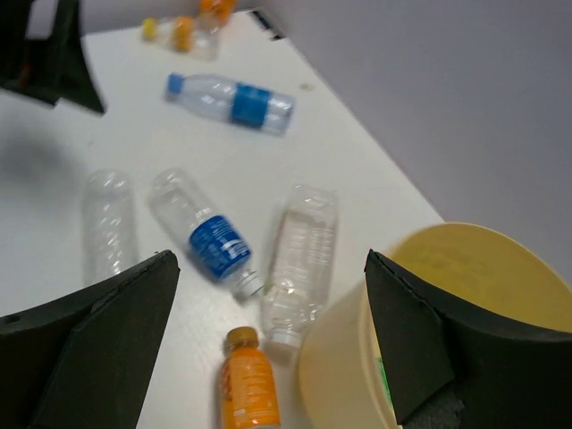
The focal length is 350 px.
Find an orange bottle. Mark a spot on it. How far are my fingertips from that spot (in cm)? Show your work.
Where the fingertips would meet: at (271, 258), depth ≈ 14.9 cm
Orange bottle: at (247, 380), depth ≈ 38.6 cm
Ahead = object depth − fingertip depth = 38.6 − 14.9 = 23.7 cm
Right of the fingertips ≈ -3.7 cm
Down from the fingertips ≈ 16.1 cm
Total distance = √(ahead² + right² + down²) = √(23.7² + (-3.7)² + 16.1²) = 28.9 cm
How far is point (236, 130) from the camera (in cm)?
64.1
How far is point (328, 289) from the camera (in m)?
0.48
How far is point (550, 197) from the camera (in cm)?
50.4
